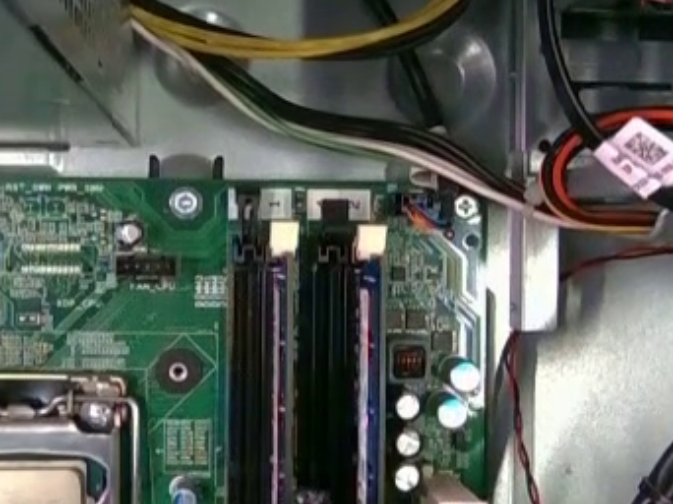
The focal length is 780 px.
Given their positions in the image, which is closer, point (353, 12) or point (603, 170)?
point (603, 170)

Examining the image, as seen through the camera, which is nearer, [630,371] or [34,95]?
[34,95]

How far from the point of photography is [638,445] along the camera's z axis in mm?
239

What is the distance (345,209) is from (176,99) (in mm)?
55

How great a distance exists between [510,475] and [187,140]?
130 millimetres

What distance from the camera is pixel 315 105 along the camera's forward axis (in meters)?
0.213

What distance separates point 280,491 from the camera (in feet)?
0.625

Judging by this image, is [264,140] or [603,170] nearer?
[603,170]

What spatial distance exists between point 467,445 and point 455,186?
68 mm

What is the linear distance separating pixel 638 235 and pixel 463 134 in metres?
0.053

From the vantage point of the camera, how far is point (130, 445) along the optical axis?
196mm

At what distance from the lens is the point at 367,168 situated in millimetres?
213

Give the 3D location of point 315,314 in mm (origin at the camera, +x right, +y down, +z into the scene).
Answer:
(-6, 15, 197)

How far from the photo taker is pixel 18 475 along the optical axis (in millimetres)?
187

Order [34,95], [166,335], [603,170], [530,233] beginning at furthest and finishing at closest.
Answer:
[530,233] → [166,335] → [603,170] → [34,95]

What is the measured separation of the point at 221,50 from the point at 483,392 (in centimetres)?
11.0

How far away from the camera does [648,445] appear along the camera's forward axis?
239 millimetres

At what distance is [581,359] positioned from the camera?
9.25 inches

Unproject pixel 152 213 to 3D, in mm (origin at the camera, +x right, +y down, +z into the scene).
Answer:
(-48, -10, 197)

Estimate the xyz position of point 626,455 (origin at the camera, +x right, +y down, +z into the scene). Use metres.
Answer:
(0.083, 0.059, 0.238)

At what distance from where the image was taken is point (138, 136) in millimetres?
205

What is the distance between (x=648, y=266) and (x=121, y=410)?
15.5 cm

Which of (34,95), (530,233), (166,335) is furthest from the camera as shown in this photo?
(530,233)
